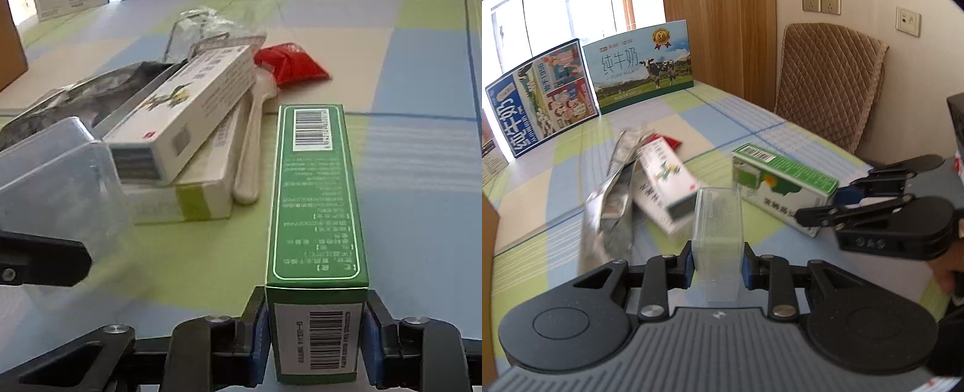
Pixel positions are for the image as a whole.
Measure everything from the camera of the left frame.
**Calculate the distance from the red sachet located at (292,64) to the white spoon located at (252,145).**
~9.6 cm

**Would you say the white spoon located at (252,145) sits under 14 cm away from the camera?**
No

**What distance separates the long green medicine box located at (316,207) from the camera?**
13.0 cm.

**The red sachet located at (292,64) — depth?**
The depth is 34.6 cm.

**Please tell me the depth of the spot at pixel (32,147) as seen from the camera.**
16.1 cm or so.

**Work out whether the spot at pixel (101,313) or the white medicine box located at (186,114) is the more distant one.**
The white medicine box located at (186,114), it's more distant.

